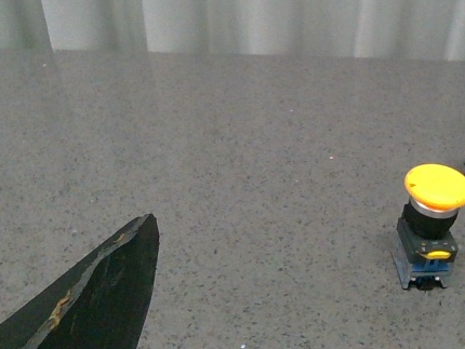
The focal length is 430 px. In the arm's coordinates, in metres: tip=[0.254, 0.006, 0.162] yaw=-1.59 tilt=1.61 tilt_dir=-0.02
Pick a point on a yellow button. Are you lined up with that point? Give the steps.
Yellow button: at (439, 187)
Spot straight below the gripper: below the image
Offset right in the image: about 0.081 m
Offset up in the image: about 0.127 m
Image right, in the arm's axes = (cos(yaw), sin(yaw)) = (cos(-1.59), sin(-1.59)) = (-0.019, -1.000)
Image up, in the arm's axes = (-sin(yaw), cos(yaw)) = (1.000, -0.019)
Move = offset right * image right + offset up * image up = 0.081 * (-0.019, -1.000) + 0.127 * (1.000, -0.019) = (0.125, -0.083) m
New position = tip + move = (0.254, 0.006) + (0.125, -0.083) = (0.379, -0.077) m
Distance to move = sqrt(0.125^2 + (-0.083)^2) = 0.150 m
Lined up (within 0.02 m)? 0.150 >= 0.02, so no
